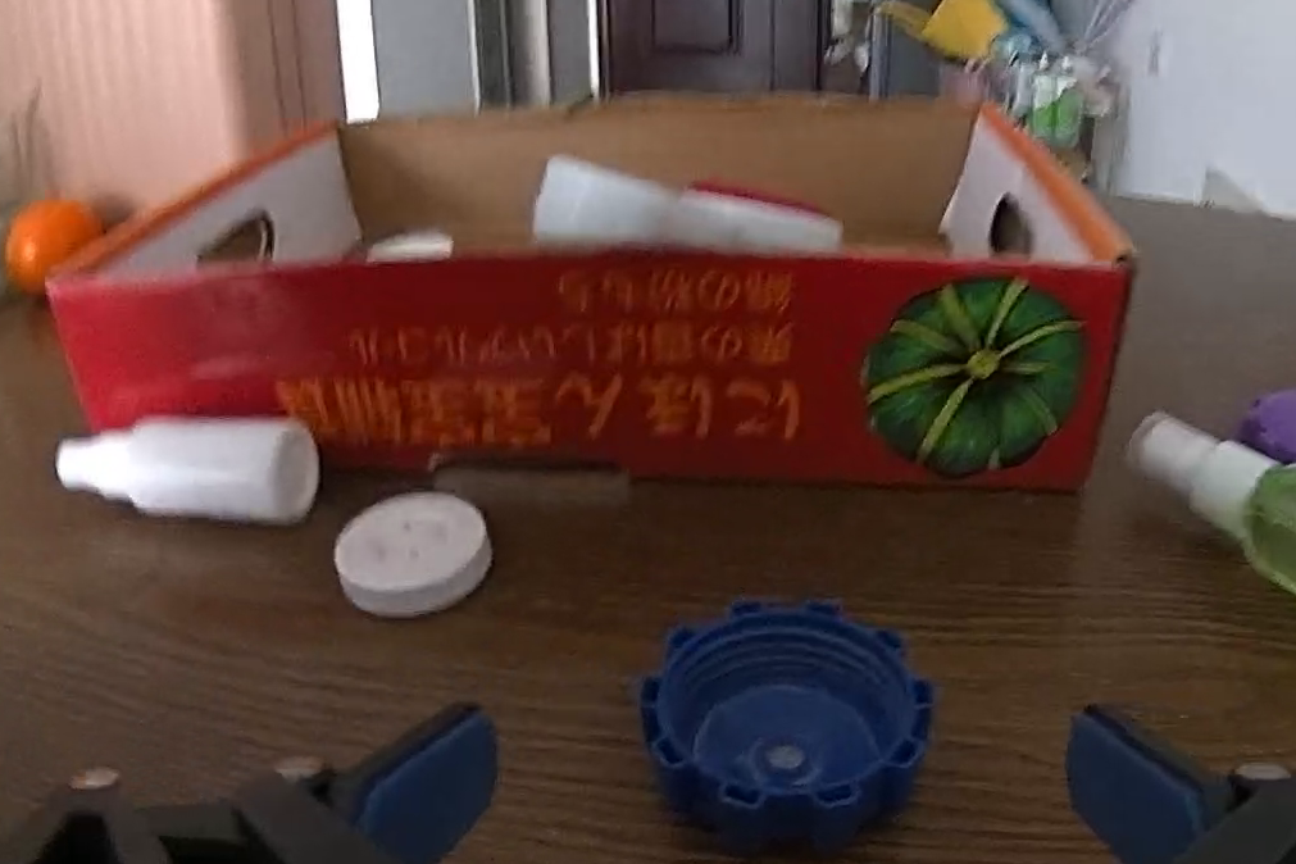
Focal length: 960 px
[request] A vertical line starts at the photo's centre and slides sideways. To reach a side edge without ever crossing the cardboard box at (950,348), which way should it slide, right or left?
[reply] Left.
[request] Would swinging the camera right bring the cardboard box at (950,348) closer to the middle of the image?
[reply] Yes.
